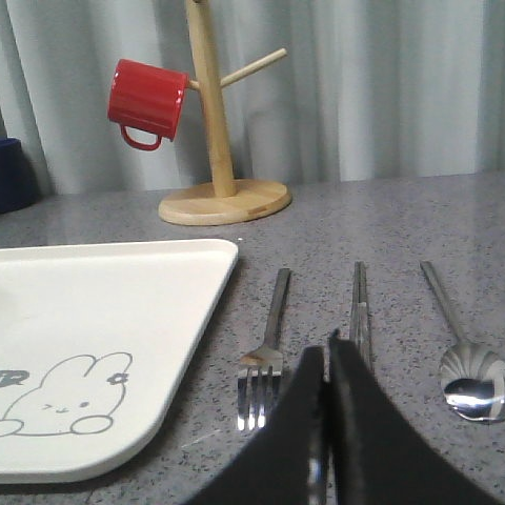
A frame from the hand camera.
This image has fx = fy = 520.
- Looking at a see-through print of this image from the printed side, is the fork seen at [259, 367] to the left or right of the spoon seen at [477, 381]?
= left
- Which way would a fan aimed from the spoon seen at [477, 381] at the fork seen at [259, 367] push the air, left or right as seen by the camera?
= left
